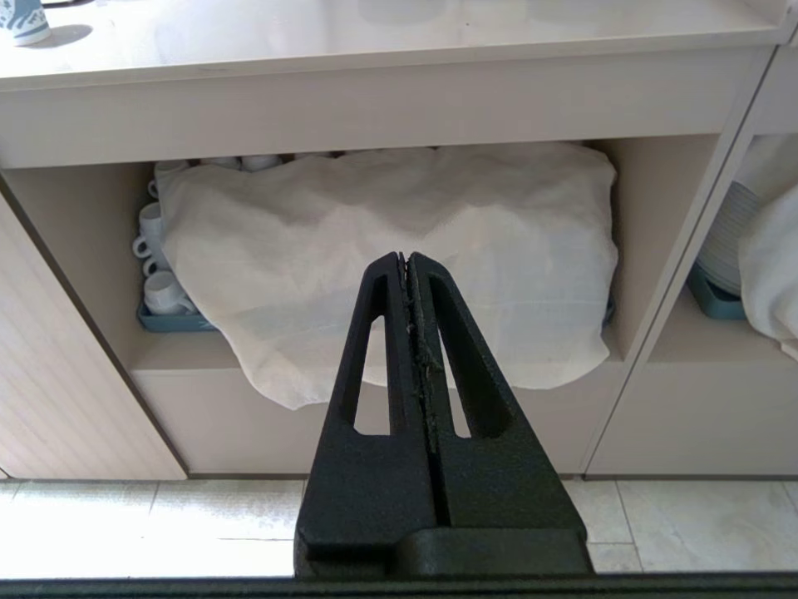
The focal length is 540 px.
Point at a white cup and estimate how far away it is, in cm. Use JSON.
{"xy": [168, 300], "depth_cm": 92.1}
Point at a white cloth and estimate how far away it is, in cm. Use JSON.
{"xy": [278, 231], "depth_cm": 85.0}
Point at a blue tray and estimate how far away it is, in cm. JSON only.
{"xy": [721, 304], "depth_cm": 86.5}
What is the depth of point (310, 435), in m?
1.021
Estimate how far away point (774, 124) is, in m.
0.550
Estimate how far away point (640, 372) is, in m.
0.850
